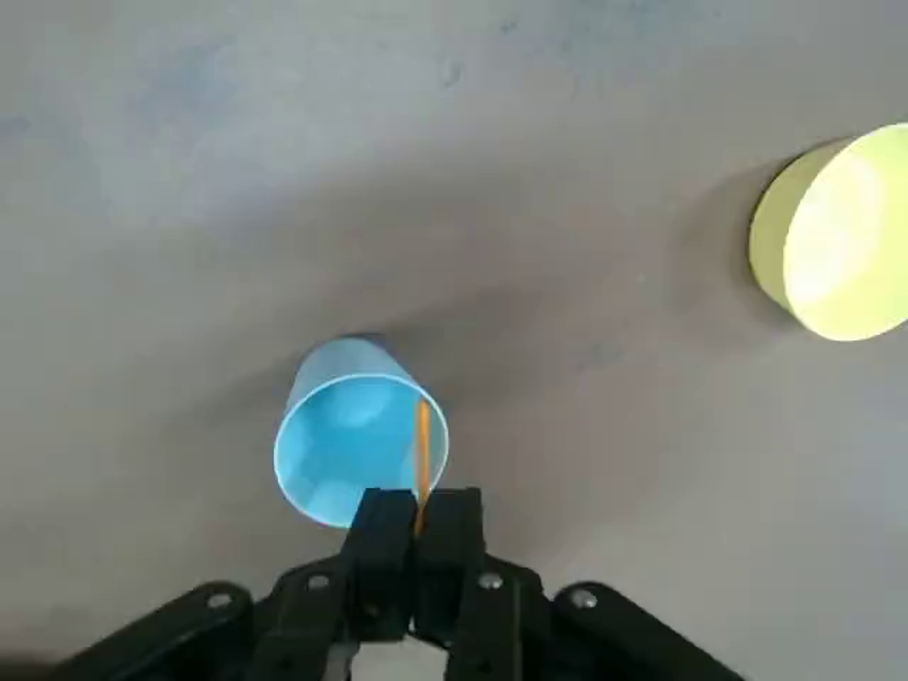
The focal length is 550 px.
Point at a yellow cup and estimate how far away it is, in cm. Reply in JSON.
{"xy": [830, 219], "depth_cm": 34.0}
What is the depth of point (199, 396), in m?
0.301
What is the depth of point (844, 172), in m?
0.330
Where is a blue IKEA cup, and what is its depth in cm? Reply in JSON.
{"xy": [345, 440], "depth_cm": 30.8}
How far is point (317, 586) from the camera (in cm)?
10.0
